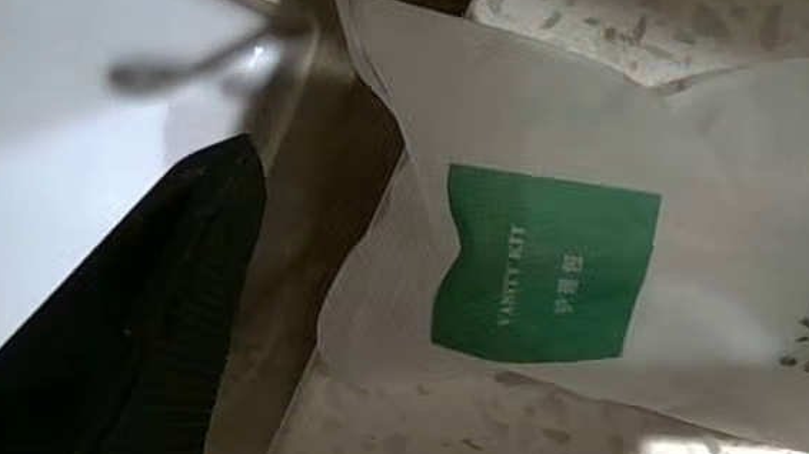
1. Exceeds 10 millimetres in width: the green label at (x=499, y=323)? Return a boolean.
true
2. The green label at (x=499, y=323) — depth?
15.1 centimetres
